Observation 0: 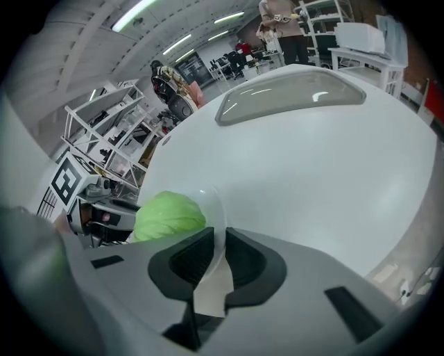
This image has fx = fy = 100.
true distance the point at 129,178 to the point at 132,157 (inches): 23.6
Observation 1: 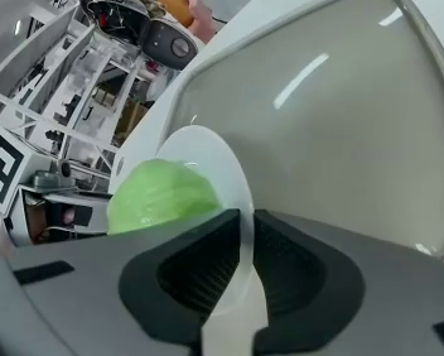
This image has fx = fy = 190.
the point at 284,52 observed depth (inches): 6.6
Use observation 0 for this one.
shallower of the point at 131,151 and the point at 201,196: point at 201,196
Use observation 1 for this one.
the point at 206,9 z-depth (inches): 60.5
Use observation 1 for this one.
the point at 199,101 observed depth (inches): 11.1
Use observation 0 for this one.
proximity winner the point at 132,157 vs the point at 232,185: point at 232,185
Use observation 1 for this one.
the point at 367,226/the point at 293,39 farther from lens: point at 293,39
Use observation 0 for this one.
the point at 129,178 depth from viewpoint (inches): 66.2
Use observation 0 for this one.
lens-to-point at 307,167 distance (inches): 4.2
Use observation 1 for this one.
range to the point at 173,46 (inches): 44.9
